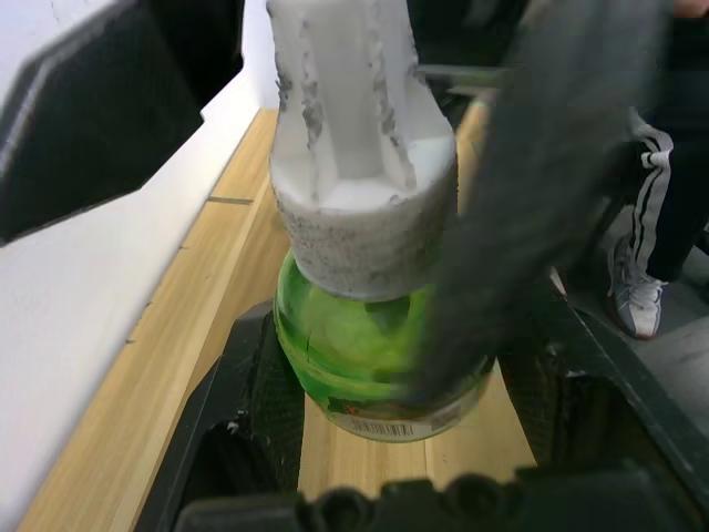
extra depth of the surface at (86, 379) over the surface at (312, 258):
18.7 centimeters
the surface at (191, 409) depth:
6.5 centimeters
Euclidean distance the surface at (191, 409) to the surface at (235, 442):
0.9 centimeters
more distant of the surface at (126, 306) / the surface at (252, 460):
the surface at (126, 306)
